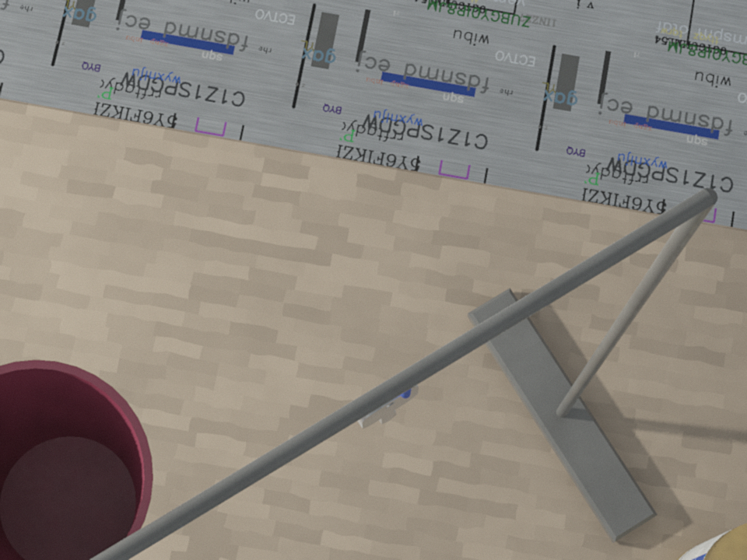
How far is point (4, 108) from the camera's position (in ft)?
3.541

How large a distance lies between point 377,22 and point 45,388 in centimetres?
130.2

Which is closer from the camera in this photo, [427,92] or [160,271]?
[160,271]

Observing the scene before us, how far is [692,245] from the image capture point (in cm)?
106.1

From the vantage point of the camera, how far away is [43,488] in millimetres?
649

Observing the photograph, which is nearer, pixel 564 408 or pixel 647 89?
pixel 564 408

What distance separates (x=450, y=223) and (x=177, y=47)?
859mm

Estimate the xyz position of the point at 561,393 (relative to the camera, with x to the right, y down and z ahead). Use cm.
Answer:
(11.1, 6.7, 102.6)

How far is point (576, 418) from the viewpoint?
3.356 ft

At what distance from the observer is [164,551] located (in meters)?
1.015

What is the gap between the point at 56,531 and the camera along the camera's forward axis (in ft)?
2.118

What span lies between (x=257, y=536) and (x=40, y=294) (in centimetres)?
19.8

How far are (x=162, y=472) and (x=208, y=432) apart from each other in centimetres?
3.6

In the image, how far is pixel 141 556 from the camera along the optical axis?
1014mm

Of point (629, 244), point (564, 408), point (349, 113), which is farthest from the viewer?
point (349, 113)

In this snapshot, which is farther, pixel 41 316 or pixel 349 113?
pixel 349 113

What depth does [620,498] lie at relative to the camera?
101.2 centimetres

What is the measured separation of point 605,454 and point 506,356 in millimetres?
82

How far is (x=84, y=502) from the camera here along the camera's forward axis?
0.648 metres

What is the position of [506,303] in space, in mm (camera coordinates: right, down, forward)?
(80, 14, 1039)

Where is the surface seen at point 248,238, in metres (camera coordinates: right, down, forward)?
(-0.076, -0.025, 1.060)

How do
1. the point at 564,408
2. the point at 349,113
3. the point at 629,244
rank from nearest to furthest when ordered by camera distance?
the point at 629,244 < the point at 564,408 < the point at 349,113

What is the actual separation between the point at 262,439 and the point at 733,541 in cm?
29.5
